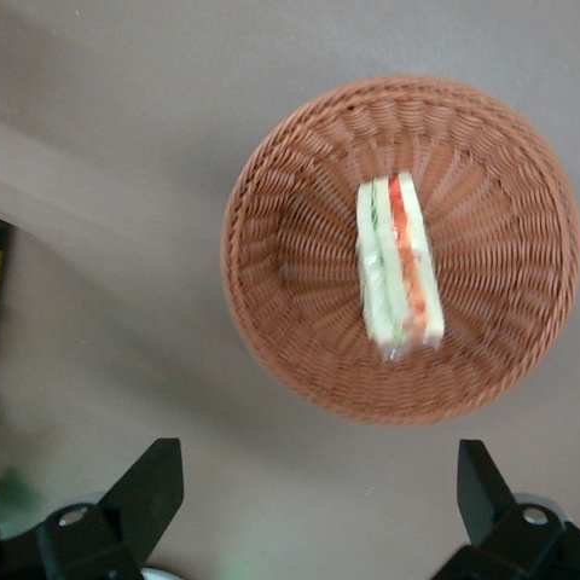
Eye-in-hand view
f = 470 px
jaw alignment to the reddish-brown wicker basket at column 493, row 187	13.0 cm to the right, 10.4 cm up
the reddish-brown wicker basket at column 493, row 187 approach depth from the gripper tips	25.9 cm
